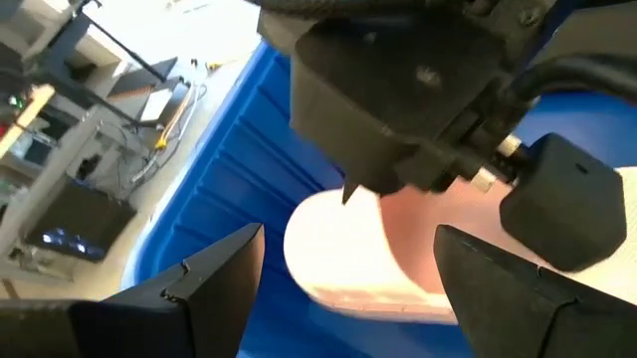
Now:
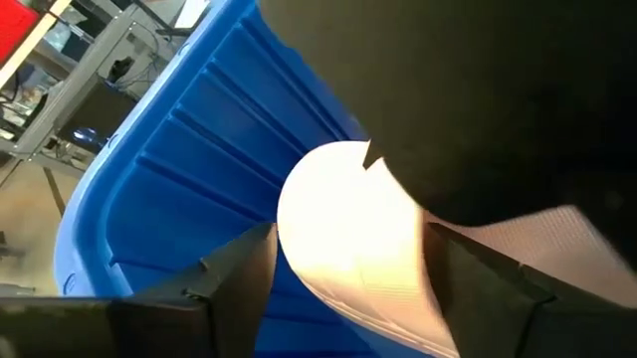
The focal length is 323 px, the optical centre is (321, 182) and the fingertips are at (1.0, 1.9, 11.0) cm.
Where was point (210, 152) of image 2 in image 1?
[224, 215]
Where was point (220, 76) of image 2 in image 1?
[227, 157]
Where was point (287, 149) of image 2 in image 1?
[280, 205]
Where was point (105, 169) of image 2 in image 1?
[150, 240]
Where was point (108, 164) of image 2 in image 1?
[153, 235]
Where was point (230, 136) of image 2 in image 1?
[238, 201]
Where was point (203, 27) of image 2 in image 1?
[214, 126]
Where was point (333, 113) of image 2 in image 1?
[310, 172]
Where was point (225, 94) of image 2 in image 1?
[232, 170]
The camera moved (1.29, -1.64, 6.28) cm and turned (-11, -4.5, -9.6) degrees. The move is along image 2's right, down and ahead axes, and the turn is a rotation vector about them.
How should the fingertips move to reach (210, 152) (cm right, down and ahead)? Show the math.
In image 1: (224, 215)
Lens distortion: small
Corrected for the turn = (224, 215) rotated by (11, 4.5, 9.6) degrees = (252, 139)
Parallax in x = 252 - 210 = 42 px
Pixels from centre = 252 - 321 = -69 px
Depth = (focal length · move right - pixels from centre · move ahead) / parallax = (323 · 1.29 - (-69) · 6.28) / 42 = (416.67 - (-433.32)) / 42 = 849.99 / 42 = 20.2 cm
Right of the camera = (x - centre x) · depth / focal length = (210 - 321) · 20.2 / 323 = -6.9 cm
Down from the camera = (y - centre y) · depth / focal length = (152 - 182) · 20.2 / 323 = -1.9 cm
From the fingertips = (right, down, depth) - fingertips = (-6.9, -1.9, 20.2) - (1.0, 1.9, 11.0) = (-7.9, -3.8, 9.2) cm
Between the fingers? no
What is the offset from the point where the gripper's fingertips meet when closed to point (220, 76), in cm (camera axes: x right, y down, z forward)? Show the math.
In image 1: (227, 157)
Lens distortion: small
Corrected for the turn = (227, 157) rotated by (11, 4.5, 9.6) degrees = (262, 80)
Parallax in x = 262 - 220 = 42 px
Pixels from centre = 262 - 321 = -59 px
Depth = (focal length · move right - pixels from centre · move ahead) / parallax = (323 · 1.29 - (-59) · 6.28) / 42 = (416.67 - (-370.52)) / 42 = 787.19 / 42 = 18.7 cm
Right of the camera = (x - centre x) · depth / focal length = (220 - 321) · 18.7 / 323 = -5.8 cm
Down from the camera = (y - centre y) · depth / focal length = (76 - 182) · 18.7 / 323 = -6.1 cm
From the fingertips = (right, down, depth) - fingertips = (-5.8, -6.1, 18.7) - (1.0, 1.9, 11.0) = (-6.8, -8.0, 7.7) cm
Between the fingers? no
